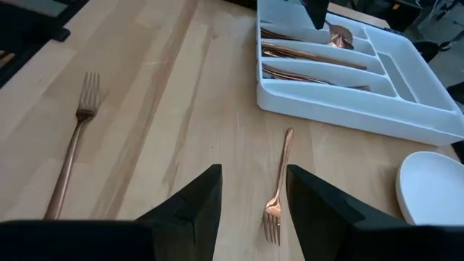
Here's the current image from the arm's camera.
side shift to align with the copper fork at [90, 100]: Left 0.198 m
the white plate at [431, 172] left/right from fingers: Right 0.303 m
closest to claw, the tray at [408, 109] or the long handle at [55, 205]: The long handle
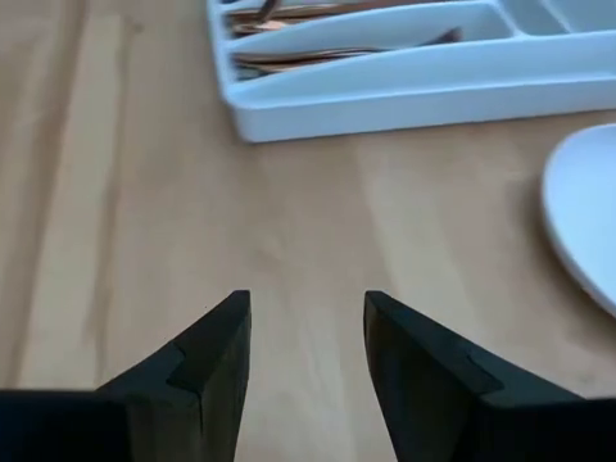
side shift to align with the tray at [552, 57]: Right 0.238 m
the white plate at [611, 171] left/right from fingers: Right 0.255 m
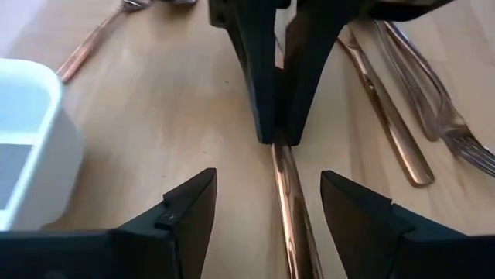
side shift to align with the long copper handle at [303, 260]: Right 0.017 m
the fork at [462, 143] left/right from fingers: Right 0.136 m
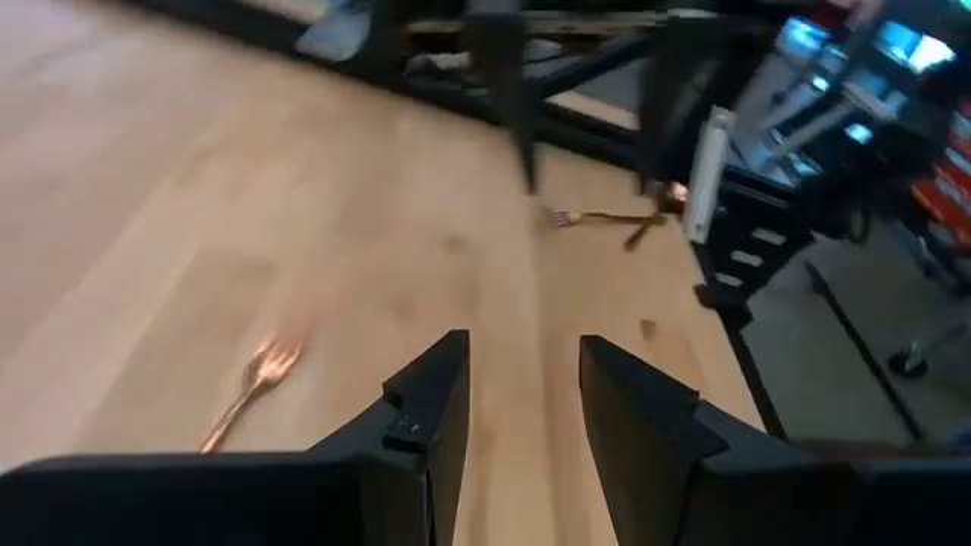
side shift to align with the copper fork at [278, 354]: Left 0.135 m
